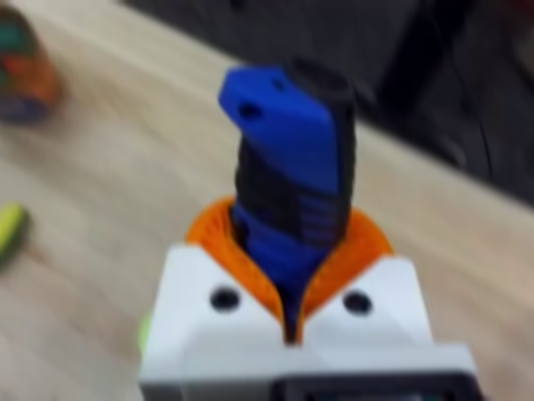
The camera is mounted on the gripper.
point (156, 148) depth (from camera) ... 24.3 inches.
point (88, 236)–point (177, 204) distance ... 5.0 inches.
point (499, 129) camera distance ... 69.5 inches.
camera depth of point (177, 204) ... 23.3 inches.
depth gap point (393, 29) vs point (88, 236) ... 53.0 inches.
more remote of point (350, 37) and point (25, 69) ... Point (350, 37).
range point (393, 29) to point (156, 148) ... 66.0 inches.
